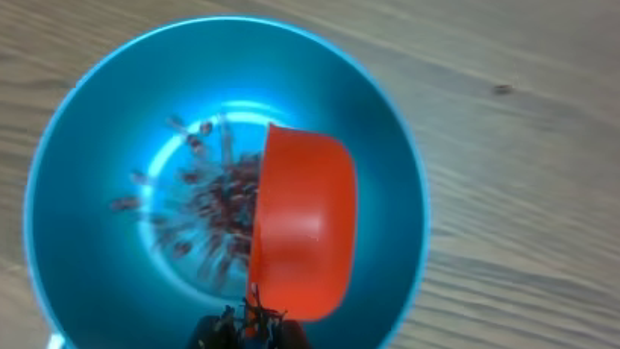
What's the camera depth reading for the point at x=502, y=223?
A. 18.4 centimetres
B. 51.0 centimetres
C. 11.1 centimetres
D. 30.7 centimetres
D. 30.7 centimetres
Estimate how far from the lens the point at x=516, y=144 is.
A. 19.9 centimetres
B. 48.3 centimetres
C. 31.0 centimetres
C. 31.0 centimetres
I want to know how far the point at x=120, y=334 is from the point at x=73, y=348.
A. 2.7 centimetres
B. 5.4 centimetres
A. 2.7 centimetres
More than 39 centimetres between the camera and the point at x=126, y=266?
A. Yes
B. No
B. No
